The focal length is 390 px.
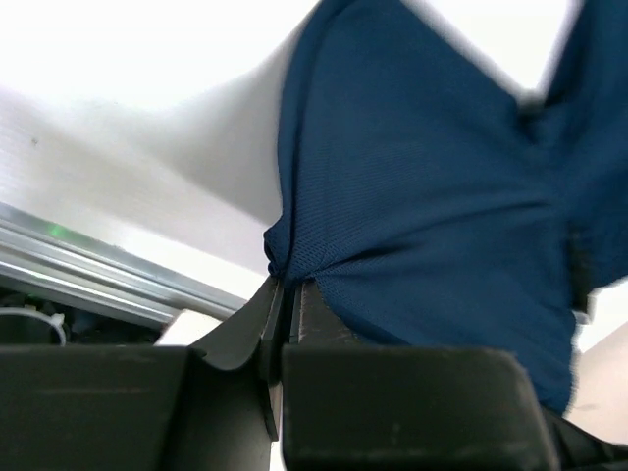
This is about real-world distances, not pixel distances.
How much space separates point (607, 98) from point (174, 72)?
33.7 centimetres

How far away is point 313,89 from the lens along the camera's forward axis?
0.224m

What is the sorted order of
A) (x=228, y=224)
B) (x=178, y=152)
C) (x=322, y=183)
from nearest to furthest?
(x=322, y=183)
(x=178, y=152)
(x=228, y=224)

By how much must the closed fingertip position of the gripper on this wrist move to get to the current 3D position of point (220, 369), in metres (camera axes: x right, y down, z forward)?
(-0.004, -0.003, -0.108)

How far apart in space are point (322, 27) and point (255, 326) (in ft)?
0.641

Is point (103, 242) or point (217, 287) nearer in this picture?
point (103, 242)

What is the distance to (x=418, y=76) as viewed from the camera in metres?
0.259

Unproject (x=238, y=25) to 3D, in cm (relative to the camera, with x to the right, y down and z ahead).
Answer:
(-3.7, -11.8, 21.1)

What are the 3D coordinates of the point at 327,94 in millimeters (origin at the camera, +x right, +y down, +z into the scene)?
(12, -86, 230)

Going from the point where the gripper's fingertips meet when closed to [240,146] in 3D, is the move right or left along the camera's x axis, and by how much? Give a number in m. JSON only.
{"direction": "left", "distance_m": 0.038}

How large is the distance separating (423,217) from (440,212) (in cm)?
2.1

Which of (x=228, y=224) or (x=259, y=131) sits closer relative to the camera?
(x=259, y=131)

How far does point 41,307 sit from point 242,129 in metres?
0.187

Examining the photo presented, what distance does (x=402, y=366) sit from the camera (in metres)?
0.033

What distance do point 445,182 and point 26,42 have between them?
26.8 centimetres

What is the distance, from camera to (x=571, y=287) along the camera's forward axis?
1.392 feet

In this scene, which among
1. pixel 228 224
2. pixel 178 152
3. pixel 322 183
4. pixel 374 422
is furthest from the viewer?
pixel 228 224

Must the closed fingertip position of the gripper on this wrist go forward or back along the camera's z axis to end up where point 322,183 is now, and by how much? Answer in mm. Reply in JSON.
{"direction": "forward", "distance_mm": 61}

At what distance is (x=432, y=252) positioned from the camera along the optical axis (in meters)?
0.283

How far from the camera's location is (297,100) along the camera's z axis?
219 millimetres

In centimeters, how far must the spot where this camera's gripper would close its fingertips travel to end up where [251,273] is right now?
17.9

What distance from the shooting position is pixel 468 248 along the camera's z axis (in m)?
0.317

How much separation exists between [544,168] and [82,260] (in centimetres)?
38.6

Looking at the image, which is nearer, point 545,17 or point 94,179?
point 94,179

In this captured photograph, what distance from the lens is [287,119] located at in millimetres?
215

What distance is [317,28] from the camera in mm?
221

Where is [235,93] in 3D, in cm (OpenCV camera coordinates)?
(-4.3, -8.8, 23.2)
